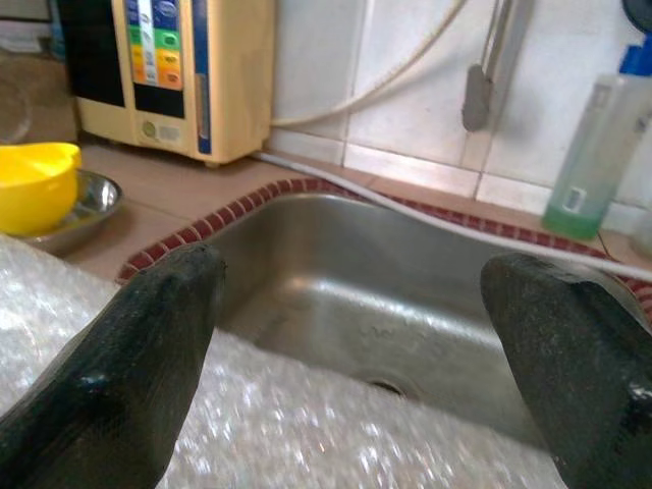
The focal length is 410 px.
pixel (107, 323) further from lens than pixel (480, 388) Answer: no
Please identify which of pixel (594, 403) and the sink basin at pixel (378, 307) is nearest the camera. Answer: pixel (594, 403)
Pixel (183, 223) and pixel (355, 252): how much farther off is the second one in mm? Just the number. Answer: 156
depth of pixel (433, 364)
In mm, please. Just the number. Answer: 491
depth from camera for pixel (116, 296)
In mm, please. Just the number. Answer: 71
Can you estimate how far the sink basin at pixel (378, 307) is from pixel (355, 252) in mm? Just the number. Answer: 81
